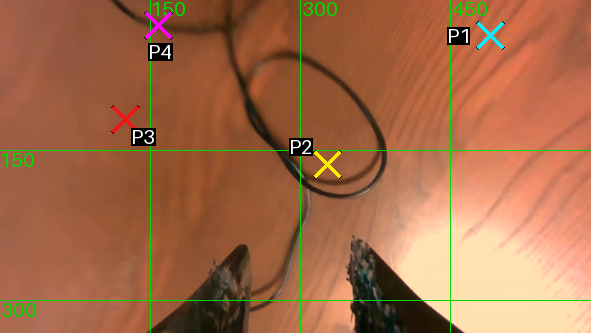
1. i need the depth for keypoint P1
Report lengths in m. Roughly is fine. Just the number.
0.24
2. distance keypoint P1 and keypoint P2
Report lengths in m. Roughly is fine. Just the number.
0.17
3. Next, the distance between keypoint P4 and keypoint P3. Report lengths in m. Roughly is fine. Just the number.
0.10
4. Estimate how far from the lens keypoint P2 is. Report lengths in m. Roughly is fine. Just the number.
0.28
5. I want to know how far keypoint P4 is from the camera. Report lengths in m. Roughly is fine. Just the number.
0.29
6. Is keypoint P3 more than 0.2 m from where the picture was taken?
Yes.
